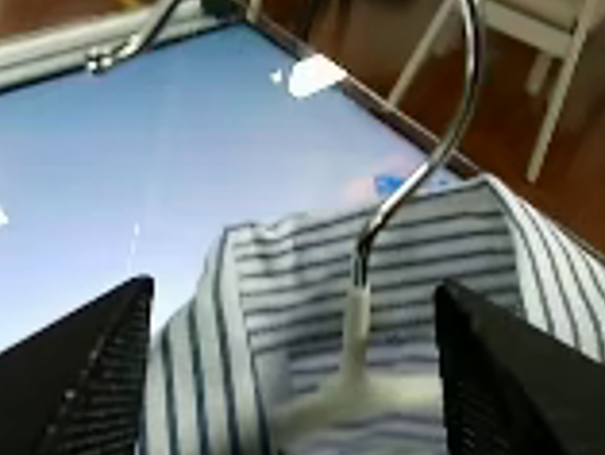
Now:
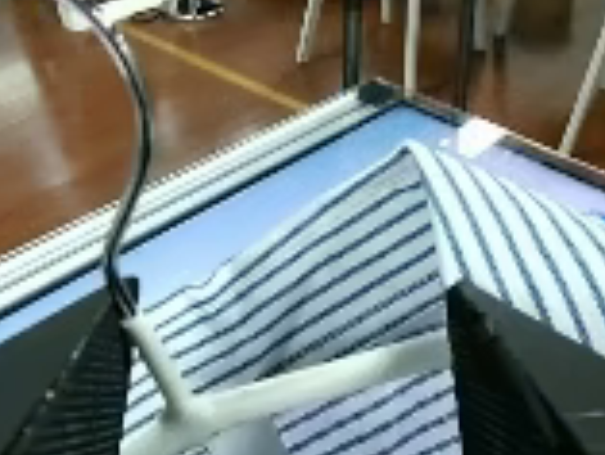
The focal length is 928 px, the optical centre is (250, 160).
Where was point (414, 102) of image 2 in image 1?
[258, 24]
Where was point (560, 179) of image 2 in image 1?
[387, 132]
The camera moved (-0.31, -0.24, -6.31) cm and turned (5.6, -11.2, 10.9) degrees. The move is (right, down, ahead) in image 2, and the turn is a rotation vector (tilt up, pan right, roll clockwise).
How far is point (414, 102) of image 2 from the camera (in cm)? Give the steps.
In image 1: (258, 24)
Lens distortion: small
With the camera's turn undone = (258, 24) rotated by (-5.6, 11.2, -10.9) degrees = (422, 97)
Disparity in x = 422 - 414 = 8 px, too small to triangulate
Depth: about 105.9 cm
